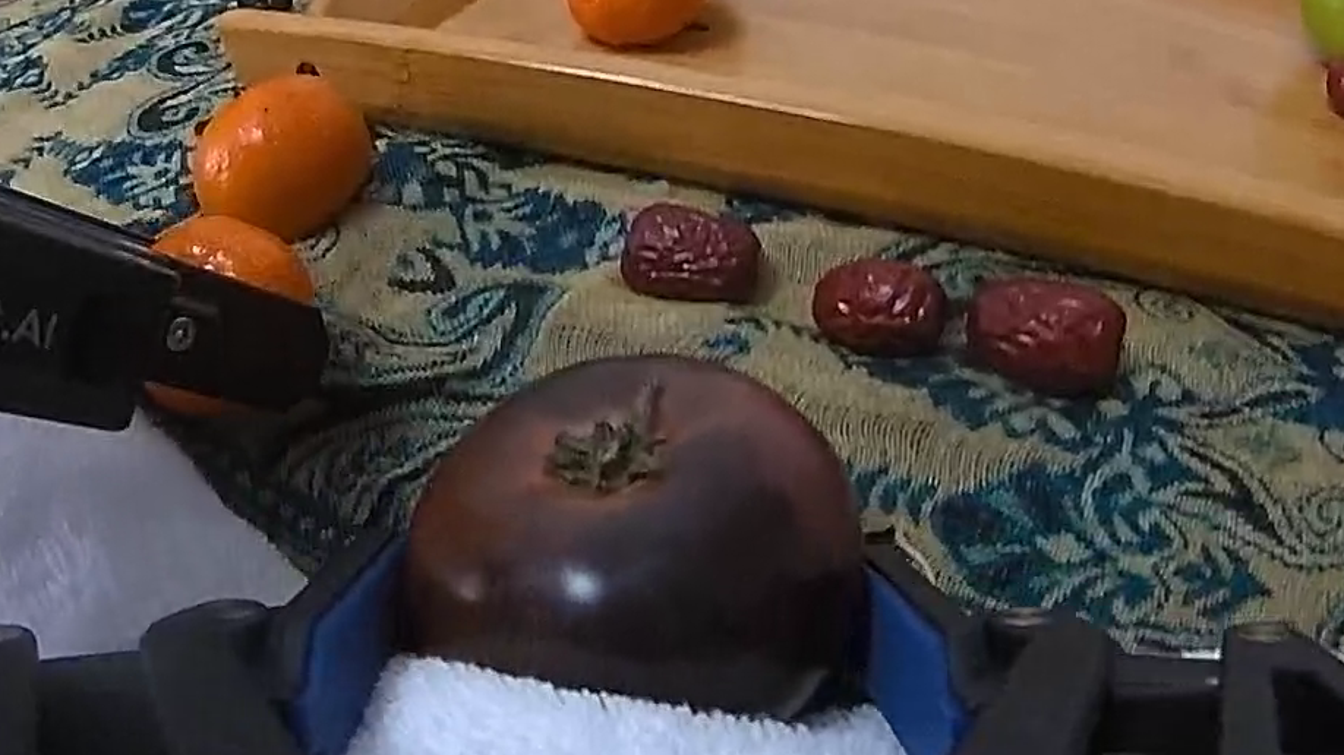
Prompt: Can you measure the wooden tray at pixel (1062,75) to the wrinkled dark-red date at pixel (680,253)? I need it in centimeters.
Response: Roughly 15cm in a straight line.

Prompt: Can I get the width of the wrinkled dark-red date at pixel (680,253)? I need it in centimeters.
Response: Maybe 2cm.

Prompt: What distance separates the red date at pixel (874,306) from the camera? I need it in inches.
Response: 8in, roughly.

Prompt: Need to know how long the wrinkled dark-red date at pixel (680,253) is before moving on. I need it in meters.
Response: Approximately 0.03m.

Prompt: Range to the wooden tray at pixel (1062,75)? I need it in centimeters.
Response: It's roughly 29cm from the lens.

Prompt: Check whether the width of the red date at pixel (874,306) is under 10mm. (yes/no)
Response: No

